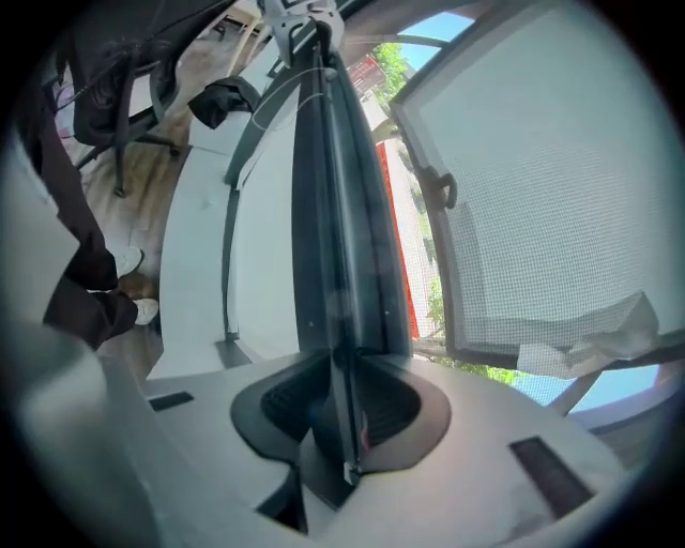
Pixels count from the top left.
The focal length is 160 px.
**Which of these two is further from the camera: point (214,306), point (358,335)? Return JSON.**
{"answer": "point (214,306)"}

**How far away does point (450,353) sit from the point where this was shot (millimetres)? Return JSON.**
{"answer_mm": 304}

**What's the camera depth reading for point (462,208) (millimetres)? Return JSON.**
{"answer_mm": 299}

